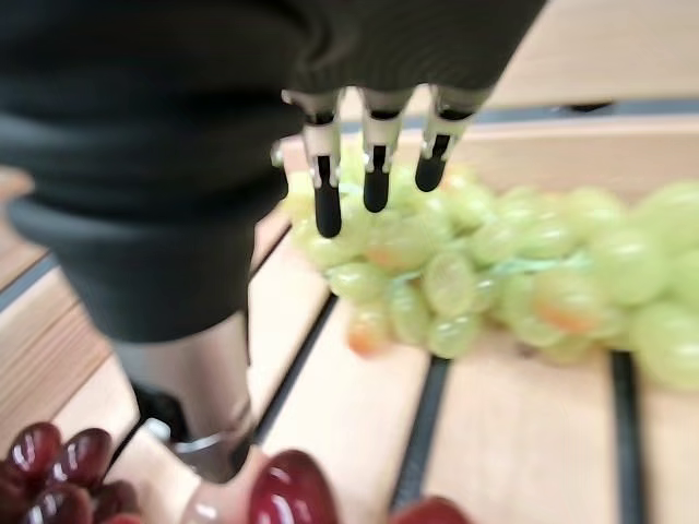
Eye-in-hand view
Question: Which one is deeper in the image, the spot at pixel <49, 275> or the spot at pixel <468, 310>? Answer in JSON.
Answer: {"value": "spot at pixel <49, 275>"}

Question: Checking: how far is the spot at pixel <688, 200> from my camera right now, in m? Answer in JSON.
Answer: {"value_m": 0.119}

Question: Can you tell how far the spot at pixel <451, 273> is from the camera, in m? Answer in JSON.
Answer: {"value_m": 0.147}

Question: Which is the more distant of the spot at pixel <398, 323> and the spot at pixel <246, 437>? Answer in JSON.
Answer: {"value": "spot at pixel <398, 323>"}

Question: depth of the spot at pixel <655, 403>
(in m) Answer in JSON.
Answer: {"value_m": 0.132}

Question: Distance between the spot at pixel <451, 273> and the spot at pixel <246, 437> please
(in m) Answer in JSON.
Answer: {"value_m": 0.102}

